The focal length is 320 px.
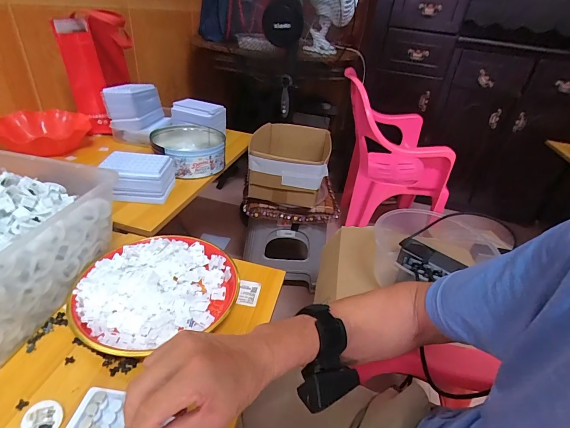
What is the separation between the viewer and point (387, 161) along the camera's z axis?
4.438 ft

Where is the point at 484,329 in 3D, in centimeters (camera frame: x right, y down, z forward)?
(19.1, 11.0, 30.6)

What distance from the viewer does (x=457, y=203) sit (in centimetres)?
142.2

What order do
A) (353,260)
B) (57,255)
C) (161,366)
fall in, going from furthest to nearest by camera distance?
(353,260)
(57,255)
(161,366)

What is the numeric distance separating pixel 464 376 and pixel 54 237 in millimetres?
546

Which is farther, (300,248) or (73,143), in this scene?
(300,248)

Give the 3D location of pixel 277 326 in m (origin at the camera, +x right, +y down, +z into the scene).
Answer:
(-0.008, 0.121, 0.345)

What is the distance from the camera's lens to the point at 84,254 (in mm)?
451

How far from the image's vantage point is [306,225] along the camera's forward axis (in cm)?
98.4

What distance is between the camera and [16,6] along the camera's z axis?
0.667 metres

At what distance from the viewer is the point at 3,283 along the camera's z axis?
1.086 ft

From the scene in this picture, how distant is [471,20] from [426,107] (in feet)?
1.042

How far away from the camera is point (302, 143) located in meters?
1.000

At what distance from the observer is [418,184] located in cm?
116.3

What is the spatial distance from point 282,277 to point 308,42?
0.948 metres

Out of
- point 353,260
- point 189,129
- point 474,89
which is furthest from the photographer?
point 474,89

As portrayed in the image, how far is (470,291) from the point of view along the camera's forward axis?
32.0 cm

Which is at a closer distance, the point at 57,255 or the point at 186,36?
the point at 57,255

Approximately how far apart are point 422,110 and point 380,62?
27.7cm

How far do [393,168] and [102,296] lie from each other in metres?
1.171

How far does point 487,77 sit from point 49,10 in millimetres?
1301

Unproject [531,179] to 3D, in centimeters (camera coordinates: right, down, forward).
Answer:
(98.7, -13.7, 127.8)

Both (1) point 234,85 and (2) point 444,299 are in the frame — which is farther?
(1) point 234,85
